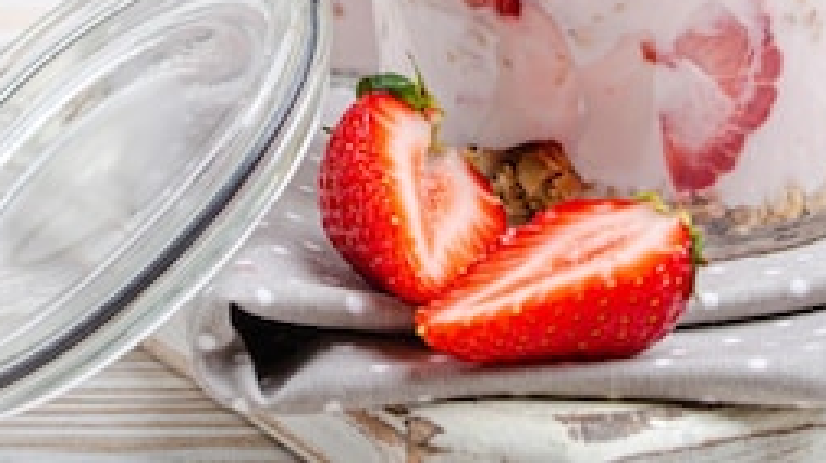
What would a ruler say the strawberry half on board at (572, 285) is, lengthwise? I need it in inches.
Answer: roughly 1.9 inches
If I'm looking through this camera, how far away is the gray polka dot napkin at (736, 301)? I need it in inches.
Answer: roughly 30.4 inches
